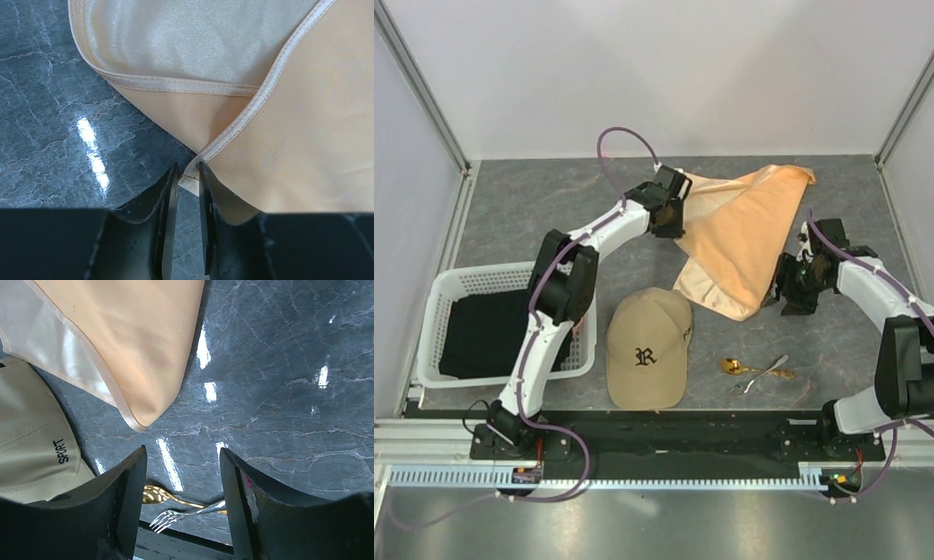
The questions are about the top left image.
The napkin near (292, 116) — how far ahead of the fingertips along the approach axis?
3.1 cm in the pointing direction.

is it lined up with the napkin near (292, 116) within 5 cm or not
Nope.

